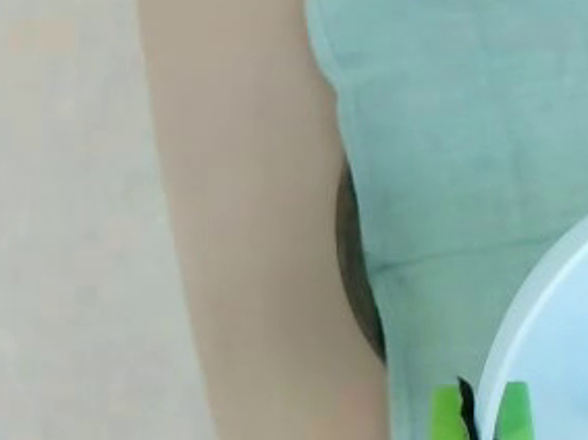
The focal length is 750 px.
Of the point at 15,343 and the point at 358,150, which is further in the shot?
the point at 15,343

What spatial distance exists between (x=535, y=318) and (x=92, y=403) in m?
1.414

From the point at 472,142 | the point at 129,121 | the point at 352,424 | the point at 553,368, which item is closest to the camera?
the point at 553,368

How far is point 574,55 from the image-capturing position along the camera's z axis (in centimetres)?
34.8

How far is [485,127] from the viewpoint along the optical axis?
365mm

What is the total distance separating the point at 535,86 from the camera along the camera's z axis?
356mm

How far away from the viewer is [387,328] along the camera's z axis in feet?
1.223

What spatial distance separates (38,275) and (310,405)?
115.4 cm

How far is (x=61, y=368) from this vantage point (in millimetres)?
1450

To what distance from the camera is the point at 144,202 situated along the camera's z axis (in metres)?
1.362

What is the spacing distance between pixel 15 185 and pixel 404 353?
4.074ft

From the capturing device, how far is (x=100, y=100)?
1.377 metres

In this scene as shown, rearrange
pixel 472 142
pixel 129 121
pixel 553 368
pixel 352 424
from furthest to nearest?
pixel 129 121 > pixel 352 424 > pixel 472 142 > pixel 553 368

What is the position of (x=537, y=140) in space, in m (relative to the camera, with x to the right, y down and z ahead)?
(0.120, -0.039, 0.358)

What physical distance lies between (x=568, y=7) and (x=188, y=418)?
118.3cm

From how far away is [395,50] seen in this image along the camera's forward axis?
0.367 metres

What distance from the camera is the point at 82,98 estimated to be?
1.389 meters

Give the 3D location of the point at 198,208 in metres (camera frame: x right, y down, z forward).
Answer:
(-0.054, -0.006, 0.424)

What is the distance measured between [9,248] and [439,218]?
1.271 meters

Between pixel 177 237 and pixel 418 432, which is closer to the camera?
pixel 418 432

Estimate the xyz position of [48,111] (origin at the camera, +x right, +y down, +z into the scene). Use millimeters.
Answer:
(-482, -202, 1414)

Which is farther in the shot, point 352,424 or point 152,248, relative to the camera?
point 152,248

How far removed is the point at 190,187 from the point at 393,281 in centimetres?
12.8
